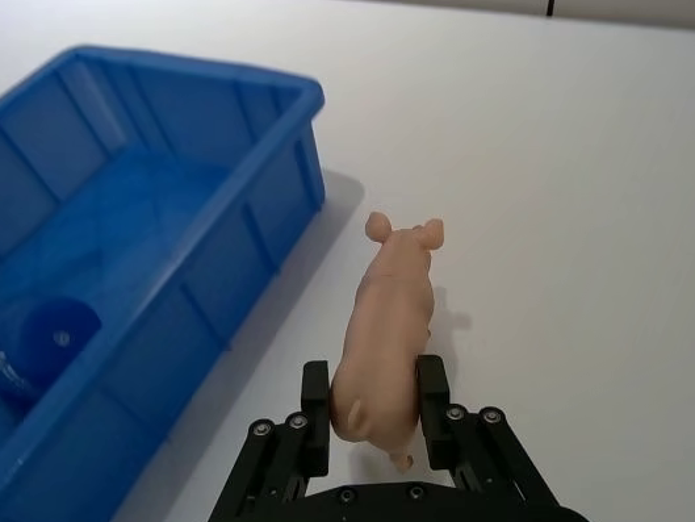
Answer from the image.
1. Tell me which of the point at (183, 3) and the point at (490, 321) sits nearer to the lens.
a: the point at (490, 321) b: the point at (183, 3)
a
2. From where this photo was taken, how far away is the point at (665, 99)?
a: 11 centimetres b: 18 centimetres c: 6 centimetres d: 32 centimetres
d
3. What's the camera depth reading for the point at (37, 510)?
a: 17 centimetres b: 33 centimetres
a
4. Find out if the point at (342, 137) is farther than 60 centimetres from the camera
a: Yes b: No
b
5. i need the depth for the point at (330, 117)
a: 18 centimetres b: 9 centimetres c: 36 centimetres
c
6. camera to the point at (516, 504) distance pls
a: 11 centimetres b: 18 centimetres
a
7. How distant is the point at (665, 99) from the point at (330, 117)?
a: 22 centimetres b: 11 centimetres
a
